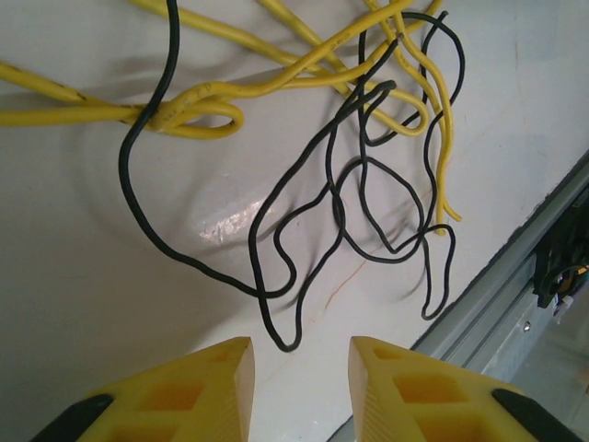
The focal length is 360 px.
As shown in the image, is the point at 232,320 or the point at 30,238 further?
the point at 232,320

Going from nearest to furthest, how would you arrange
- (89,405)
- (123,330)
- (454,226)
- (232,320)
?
1. (89,405)
2. (123,330)
3. (232,320)
4. (454,226)

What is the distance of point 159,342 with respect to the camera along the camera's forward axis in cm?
9.1

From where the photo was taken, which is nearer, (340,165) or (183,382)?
(183,382)

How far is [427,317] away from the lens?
184 millimetres

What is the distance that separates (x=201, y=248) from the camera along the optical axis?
3.66 inches

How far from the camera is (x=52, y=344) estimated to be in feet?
0.246

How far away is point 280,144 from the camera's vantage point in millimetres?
102

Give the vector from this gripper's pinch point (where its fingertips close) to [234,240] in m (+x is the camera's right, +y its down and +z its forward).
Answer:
(-0.018, -0.029, 0.006)

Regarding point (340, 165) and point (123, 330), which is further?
point (340, 165)

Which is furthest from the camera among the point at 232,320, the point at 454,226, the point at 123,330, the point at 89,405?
the point at 454,226

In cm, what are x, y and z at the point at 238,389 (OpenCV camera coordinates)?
(-1.2, 3.5, 7.5)

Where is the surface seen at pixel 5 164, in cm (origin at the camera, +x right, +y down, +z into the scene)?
(-5.2, -1.0, 6.4)

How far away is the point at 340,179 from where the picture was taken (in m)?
0.121

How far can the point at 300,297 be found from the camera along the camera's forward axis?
12.0 cm

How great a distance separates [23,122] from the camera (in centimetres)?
6.2

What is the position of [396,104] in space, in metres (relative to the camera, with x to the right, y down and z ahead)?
(0.037, -0.043, 0.133)

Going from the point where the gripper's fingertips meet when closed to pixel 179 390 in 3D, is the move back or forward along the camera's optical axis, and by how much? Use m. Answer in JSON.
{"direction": "back", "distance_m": 0.021}

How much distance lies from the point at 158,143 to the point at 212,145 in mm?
13

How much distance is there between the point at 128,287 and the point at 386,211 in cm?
9.8

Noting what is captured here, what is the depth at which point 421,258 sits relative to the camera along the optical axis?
0.557 ft

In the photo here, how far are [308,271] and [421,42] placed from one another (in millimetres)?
95

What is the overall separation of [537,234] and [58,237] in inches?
12.36

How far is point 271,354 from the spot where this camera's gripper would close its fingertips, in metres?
0.028

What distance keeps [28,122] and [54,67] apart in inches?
0.46

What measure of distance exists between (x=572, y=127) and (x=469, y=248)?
174 mm

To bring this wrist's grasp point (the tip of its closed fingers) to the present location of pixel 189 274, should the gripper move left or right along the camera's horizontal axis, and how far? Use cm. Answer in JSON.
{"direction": "left", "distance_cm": 2.9}
